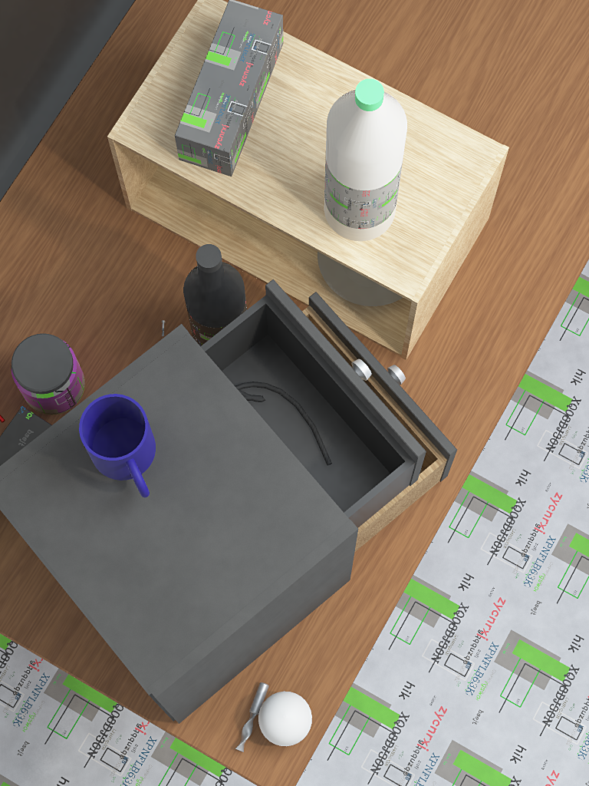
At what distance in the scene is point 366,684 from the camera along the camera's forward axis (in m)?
2.809

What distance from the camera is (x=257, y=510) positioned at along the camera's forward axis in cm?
176.3

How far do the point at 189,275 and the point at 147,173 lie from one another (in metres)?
0.275

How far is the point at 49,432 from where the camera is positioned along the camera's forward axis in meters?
1.789

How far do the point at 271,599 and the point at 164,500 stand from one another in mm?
161

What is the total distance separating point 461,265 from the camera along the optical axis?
219.5cm

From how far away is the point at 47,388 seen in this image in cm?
204.2

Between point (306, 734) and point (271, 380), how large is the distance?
0.439m

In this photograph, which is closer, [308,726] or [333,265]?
[308,726]

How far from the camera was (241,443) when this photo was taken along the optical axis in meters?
1.785

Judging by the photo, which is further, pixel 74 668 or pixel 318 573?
pixel 74 668

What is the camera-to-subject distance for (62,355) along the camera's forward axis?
6.741ft

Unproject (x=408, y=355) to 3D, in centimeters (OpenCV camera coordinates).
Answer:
(15.3, -5.0, 215.9)

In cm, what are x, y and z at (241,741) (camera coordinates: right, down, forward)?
(-6.7, 43.6, 201.1)

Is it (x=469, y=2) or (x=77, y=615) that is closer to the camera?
(x=77, y=615)

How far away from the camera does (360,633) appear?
2.059 metres

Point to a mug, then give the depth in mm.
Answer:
(117,437), 1783 mm

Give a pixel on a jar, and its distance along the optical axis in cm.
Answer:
(47, 374), 204.8 cm

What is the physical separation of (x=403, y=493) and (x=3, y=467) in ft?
1.636
